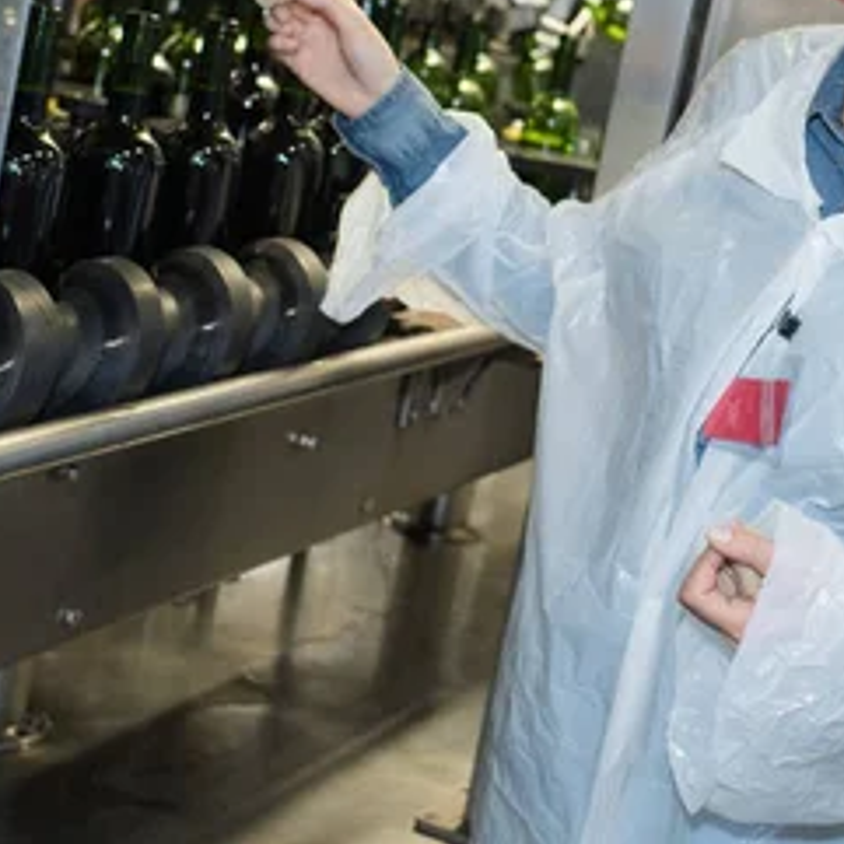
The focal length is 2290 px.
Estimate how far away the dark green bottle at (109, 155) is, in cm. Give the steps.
Edge pixels: (143, 11), (99, 258)
Real size ≈ 29.5 cm
Size in pixels = √((143 - 99)² + (258 - 11)²) = 251 px
Distance from the camera = focal length × real size / size in pixels = 2290 × 29.5 / 251 = 269.1 cm
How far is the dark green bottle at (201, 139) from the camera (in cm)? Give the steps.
Edge pixels: (228, 19), (182, 250)
Real size ≈ 29.9 cm
Size in pixels = √((228 - 182)² + (250 - 19)²) = 236 px
Distance from the camera = focal length × real size / size in pixels = 2290 × 29.9 / 236 = 290.1 cm
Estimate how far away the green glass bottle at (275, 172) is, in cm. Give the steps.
Edge pixels: (286, 78), (248, 244)
Real size ≈ 23.0 cm
Size in pixels = √((286 - 248)² + (244 - 78)²) = 170 px
Distance from the camera = focal length × real size / size in pixels = 2290 × 23.0 / 170 = 309.8 cm
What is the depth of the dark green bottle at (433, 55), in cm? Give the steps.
Edge pixels: (443, 17), (441, 104)
Real size ≈ 15.2 cm
Size in pixels = √((443 - 441)² + (104 - 17)²) = 87 px
Distance from the camera = focal length × real size / size in pixels = 2290 × 15.2 / 87 = 400.1 cm
